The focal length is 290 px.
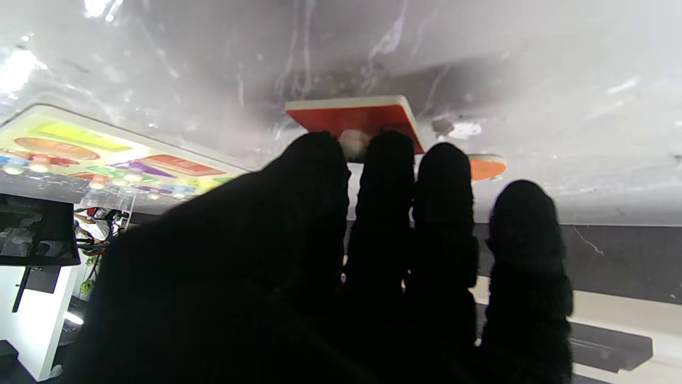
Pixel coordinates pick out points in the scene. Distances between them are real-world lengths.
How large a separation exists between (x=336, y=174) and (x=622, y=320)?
1.389 feet

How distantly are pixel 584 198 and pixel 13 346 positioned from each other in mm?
4309

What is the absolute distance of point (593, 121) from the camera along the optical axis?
0.364 feet

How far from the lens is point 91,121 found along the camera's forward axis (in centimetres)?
15.7

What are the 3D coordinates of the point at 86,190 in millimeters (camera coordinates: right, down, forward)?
(-386, 3, 431)

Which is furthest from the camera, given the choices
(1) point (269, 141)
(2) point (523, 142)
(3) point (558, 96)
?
(1) point (269, 141)

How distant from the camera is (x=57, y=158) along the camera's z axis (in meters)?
0.236

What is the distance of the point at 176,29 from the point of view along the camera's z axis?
0.082 metres

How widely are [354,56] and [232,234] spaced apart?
0.201 ft

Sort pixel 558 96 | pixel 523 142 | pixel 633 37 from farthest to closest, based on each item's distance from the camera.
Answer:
1. pixel 523 142
2. pixel 558 96
3. pixel 633 37

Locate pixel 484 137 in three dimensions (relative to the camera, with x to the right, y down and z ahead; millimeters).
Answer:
(66, -23, 135)

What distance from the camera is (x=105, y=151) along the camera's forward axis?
20.2cm

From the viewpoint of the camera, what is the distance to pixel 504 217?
98 millimetres

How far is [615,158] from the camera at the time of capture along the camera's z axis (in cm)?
14.4

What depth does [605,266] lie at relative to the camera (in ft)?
1.111

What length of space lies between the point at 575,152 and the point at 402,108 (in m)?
0.104

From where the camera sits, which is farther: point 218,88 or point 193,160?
point 193,160

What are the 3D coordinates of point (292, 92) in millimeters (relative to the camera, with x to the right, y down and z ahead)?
(-19, -36, 109)

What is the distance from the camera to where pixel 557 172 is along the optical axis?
174mm

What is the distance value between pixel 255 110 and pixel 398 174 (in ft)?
0.224

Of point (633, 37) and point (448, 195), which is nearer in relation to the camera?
point (633, 37)

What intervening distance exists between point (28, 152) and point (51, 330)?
3606 mm

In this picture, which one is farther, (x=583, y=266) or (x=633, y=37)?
(x=583, y=266)
